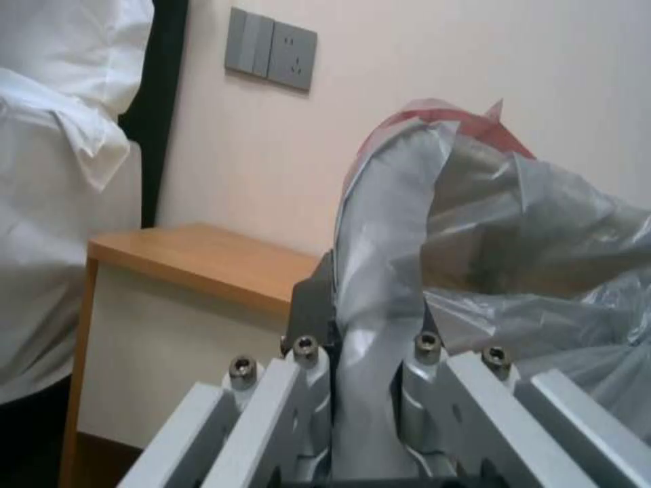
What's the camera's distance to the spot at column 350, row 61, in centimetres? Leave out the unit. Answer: 62.4
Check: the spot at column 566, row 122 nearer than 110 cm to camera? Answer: yes
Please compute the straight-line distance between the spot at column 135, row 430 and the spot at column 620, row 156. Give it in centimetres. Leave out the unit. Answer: 84.0
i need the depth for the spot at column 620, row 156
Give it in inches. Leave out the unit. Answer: 23.8
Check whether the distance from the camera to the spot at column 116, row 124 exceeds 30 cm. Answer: yes
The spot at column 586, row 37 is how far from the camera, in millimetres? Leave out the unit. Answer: 591
